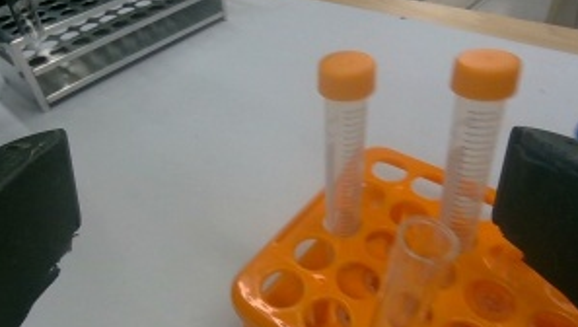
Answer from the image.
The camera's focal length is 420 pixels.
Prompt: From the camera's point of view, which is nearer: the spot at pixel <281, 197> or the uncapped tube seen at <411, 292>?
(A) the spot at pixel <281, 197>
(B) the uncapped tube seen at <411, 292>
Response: B

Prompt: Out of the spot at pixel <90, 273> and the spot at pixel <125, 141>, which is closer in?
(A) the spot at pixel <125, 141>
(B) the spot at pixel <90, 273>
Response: B

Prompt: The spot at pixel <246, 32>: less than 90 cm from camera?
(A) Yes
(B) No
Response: A

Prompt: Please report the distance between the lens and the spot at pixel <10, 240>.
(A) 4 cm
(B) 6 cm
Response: B

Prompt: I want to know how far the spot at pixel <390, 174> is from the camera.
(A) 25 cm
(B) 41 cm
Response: A

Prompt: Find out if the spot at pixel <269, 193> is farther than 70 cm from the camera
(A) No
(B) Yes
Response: A

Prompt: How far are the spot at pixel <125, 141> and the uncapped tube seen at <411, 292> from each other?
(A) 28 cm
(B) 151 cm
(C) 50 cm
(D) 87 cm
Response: A

